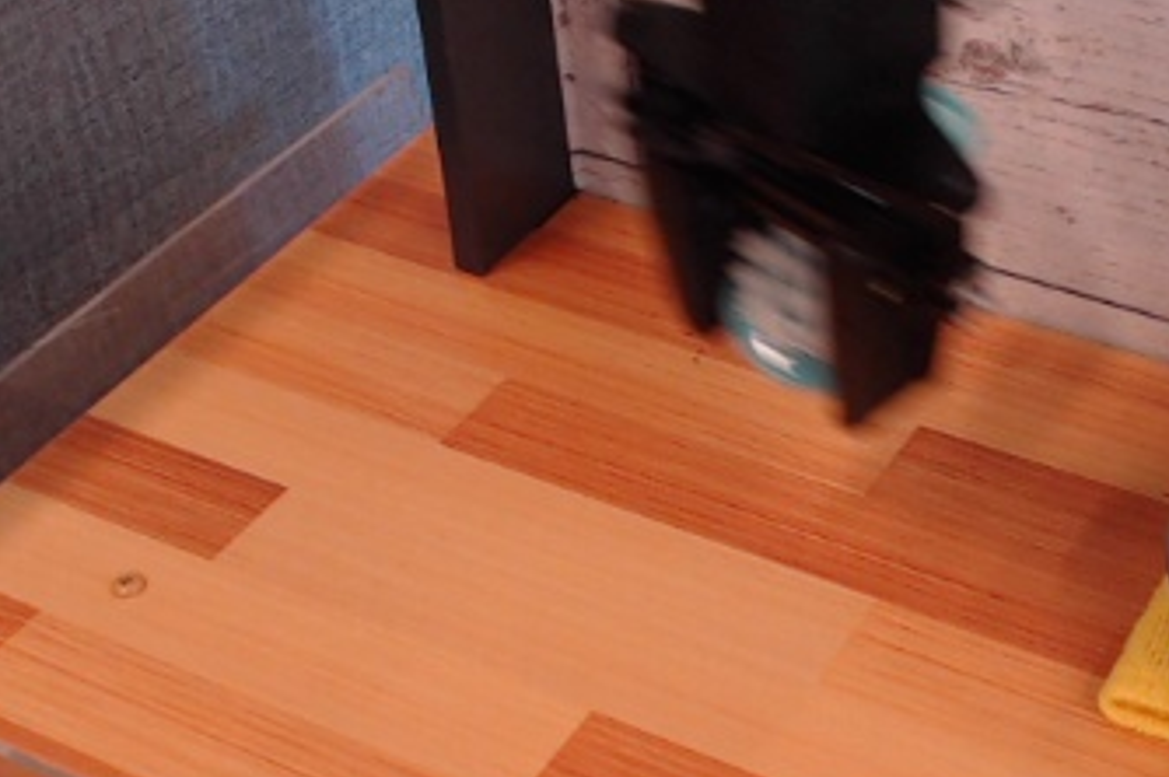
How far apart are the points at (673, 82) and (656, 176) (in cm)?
2.3
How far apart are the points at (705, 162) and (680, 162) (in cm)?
0.7
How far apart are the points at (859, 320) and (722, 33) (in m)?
0.062
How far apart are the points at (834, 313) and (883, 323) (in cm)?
1.1
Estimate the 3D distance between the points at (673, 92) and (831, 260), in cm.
6.0
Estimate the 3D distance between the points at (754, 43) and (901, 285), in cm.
5.6
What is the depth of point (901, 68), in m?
0.433
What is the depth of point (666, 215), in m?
0.464
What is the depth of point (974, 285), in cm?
42.7
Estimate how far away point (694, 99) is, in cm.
43.8
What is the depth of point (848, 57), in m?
0.419
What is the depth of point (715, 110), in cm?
43.2
